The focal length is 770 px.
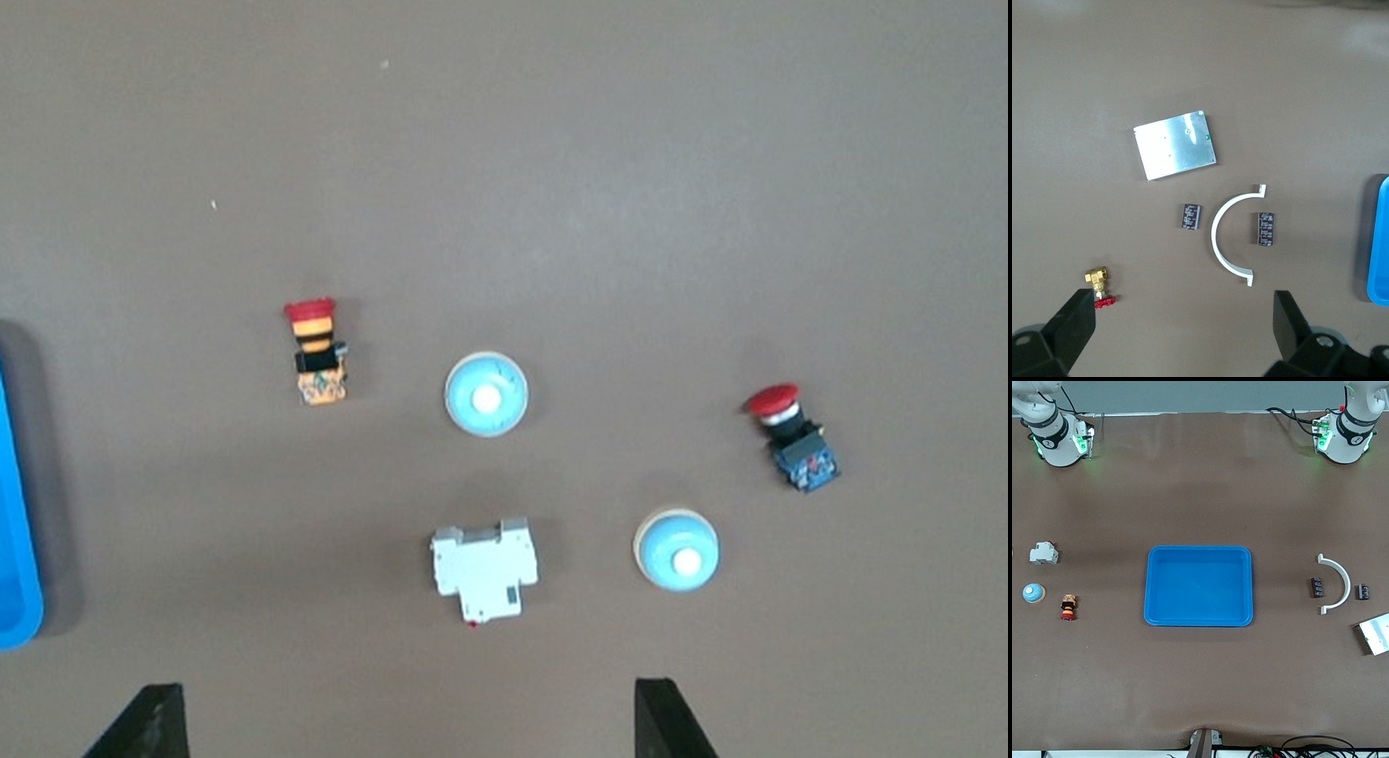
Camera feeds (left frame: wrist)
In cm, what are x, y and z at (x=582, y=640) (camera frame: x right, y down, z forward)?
(6.4, 21.3, 61.8)

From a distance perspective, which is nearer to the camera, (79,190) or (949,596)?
(79,190)

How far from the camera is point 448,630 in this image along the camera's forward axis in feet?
2.014

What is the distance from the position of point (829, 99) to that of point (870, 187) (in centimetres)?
7.1

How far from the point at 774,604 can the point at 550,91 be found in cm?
43.6

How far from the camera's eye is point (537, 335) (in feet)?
1.952

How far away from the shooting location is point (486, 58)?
574 millimetres

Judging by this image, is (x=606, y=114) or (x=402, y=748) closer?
(x=606, y=114)

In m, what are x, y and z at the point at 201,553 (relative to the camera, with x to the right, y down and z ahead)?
(-0.247, 0.142, 0.602)

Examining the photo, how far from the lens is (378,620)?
0.612 metres

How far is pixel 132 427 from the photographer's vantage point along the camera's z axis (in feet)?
1.942

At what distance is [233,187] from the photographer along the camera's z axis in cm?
57.8

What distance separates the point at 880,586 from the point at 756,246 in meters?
0.290

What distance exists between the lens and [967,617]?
0.623 m

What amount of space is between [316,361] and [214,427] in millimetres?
109

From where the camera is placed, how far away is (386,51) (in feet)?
1.876

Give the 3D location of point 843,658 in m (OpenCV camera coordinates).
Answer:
(0.276, 0.227, 0.624)

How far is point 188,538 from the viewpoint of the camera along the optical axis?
1.972 ft

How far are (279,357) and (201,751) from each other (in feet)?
1.126

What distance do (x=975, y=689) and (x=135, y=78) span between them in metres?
0.820

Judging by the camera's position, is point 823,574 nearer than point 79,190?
No
